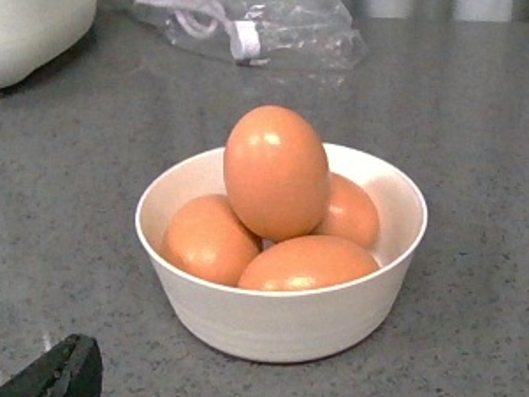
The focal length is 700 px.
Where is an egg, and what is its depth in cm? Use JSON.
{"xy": [276, 171], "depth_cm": 26.4}
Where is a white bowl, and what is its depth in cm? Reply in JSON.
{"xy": [301, 325], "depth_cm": 25.2}
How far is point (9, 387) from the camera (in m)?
0.084
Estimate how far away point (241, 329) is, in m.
0.256
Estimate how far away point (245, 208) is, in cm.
27.2
